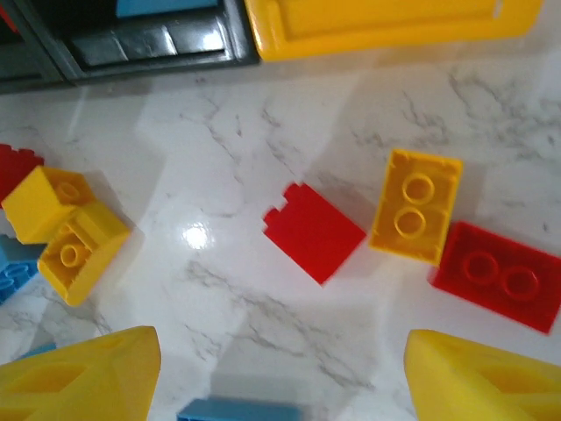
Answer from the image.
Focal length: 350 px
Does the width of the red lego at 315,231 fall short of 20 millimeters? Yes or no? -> No.
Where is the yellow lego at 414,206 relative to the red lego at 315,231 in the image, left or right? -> Right.
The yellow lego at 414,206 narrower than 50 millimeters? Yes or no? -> Yes.
